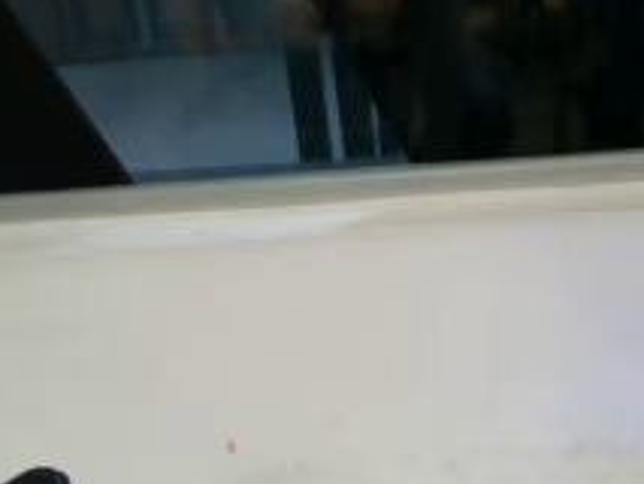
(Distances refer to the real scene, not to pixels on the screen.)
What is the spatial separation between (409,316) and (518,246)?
99mm

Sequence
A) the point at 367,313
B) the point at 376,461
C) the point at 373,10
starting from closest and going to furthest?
the point at 373,10 < the point at 367,313 < the point at 376,461

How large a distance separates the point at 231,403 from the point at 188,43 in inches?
11.06

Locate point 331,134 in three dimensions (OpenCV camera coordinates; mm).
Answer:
(9, -80, 730)

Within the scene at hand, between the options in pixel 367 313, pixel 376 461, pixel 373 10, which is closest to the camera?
pixel 373 10

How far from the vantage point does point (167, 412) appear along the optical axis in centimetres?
80.8

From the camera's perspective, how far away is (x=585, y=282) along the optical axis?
70.4cm

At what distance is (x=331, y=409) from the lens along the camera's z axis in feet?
2.572

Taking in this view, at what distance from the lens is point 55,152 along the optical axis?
0.766m

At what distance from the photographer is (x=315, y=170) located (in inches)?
29.28

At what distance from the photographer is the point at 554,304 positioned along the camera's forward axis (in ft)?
2.343

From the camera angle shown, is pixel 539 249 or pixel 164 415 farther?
pixel 164 415

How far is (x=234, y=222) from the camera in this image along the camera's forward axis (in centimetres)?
72.5

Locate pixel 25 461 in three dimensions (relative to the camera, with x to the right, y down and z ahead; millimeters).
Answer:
(-235, 176, 850)

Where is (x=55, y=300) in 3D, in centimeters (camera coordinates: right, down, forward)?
(-19.5, 4.3, 77.7)

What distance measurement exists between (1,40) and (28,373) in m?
0.258

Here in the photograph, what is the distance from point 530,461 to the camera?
779 millimetres

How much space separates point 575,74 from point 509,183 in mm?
92

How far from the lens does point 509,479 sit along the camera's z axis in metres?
0.789

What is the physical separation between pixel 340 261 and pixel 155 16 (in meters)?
0.218

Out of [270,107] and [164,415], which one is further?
[164,415]

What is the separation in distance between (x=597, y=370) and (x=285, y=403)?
9.57 inches
